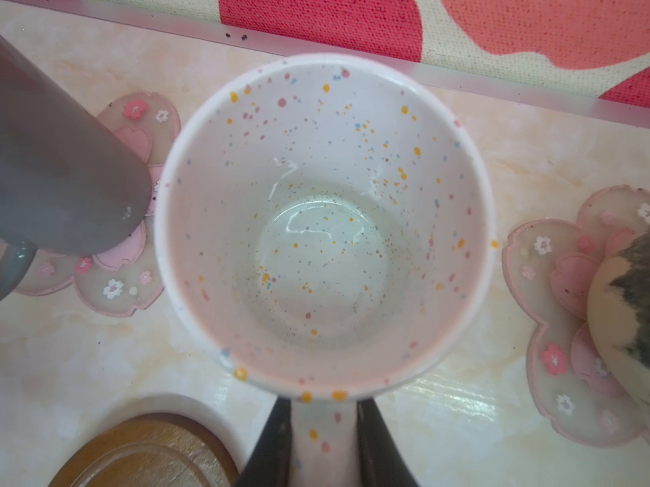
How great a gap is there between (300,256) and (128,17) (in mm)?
287

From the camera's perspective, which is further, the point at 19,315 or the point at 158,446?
the point at 19,315

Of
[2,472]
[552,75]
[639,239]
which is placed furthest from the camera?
[552,75]

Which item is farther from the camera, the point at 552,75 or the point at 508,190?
the point at 552,75

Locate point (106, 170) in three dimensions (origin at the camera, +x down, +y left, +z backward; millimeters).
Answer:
(-38, 122, -150)

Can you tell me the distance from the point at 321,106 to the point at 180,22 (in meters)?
0.26

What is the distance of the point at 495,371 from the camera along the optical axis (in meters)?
0.16

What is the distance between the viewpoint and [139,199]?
174 mm

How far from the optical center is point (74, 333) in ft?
0.56

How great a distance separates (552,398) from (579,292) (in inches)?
2.42

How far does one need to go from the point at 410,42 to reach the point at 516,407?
25.7cm

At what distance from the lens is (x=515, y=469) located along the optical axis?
0.15 meters

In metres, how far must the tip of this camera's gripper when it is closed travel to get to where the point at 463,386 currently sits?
0.11

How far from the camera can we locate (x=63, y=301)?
6.85 inches

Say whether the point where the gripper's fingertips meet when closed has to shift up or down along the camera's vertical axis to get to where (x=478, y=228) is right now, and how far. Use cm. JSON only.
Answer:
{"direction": "up", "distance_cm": 5.1}

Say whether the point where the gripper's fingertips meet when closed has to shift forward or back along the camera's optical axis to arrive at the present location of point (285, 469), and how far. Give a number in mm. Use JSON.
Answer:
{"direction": "back", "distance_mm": 38}

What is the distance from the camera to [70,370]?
165 mm

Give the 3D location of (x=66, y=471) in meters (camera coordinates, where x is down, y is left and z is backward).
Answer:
(0.110, 0.134, -0.144)

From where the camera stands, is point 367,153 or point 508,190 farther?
point 508,190

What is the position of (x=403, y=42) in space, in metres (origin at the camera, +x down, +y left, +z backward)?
(-0.160, -0.066, -0.226)

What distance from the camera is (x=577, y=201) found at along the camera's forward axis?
0.19 meters

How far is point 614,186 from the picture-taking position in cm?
18.5

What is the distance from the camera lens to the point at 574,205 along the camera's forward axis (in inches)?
7.27

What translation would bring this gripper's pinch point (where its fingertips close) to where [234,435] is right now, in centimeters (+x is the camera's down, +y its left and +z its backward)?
(5.4, 4.9, -6.0)

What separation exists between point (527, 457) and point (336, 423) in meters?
0.15

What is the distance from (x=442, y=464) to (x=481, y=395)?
4.1 cm

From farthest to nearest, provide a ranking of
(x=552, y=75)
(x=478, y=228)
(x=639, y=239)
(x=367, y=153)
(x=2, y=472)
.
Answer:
1. (x=552, y=75)
2. (x=2, y=472)
3. (x=639, y=239)
4. (x=367, y=153)
5. (x=478, y=228)
